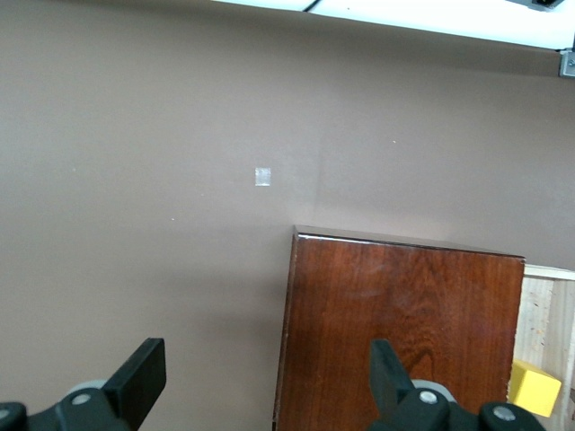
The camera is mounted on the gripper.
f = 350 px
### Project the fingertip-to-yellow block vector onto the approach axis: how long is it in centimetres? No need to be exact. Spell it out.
Twenty-five centimetres.

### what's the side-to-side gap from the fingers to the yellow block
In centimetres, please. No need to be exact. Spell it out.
Right by thirty-one centimetres.

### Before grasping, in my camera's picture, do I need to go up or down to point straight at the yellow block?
Down.

